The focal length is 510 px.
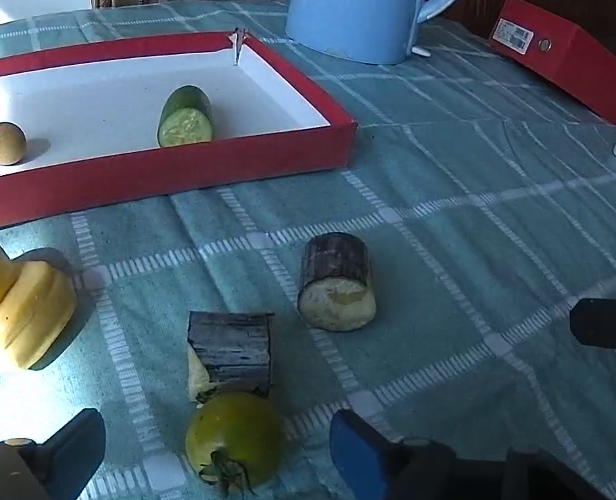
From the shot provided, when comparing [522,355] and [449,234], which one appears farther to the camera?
[449,234]

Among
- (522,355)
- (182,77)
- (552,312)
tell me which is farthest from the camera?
(182,77)

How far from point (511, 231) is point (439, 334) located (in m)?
0.132

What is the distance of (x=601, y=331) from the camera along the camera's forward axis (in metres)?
0.170

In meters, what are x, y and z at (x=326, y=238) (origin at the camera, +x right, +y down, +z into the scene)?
(0.009, -0.005, 0.232)

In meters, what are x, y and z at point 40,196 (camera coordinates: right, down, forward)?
(-0.134, -0.030, 0.230)

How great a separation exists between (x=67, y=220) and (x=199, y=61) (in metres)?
0.232

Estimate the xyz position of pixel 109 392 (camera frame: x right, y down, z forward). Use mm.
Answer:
(-76, 55, 179)

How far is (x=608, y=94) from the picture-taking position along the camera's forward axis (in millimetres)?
626

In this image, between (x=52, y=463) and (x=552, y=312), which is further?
(x=552, y=312)

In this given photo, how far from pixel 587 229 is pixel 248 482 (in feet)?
1.140

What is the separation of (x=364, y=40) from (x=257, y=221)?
337mm

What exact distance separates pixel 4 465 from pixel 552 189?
17.28 inches

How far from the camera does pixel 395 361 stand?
0.738 ft

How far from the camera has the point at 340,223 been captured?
0.297 metres

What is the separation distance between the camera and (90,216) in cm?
25.0

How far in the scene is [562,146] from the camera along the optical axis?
49.2 centimetres

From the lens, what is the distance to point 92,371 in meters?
0.185

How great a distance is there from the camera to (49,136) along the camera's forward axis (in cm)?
30.2

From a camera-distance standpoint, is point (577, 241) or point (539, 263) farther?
point (577, 241)

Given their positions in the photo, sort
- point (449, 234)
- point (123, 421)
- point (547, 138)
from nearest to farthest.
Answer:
point (123, 421) → point (449, 234) → point (547, 138)

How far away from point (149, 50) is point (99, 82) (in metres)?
0.052

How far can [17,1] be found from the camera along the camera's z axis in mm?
608
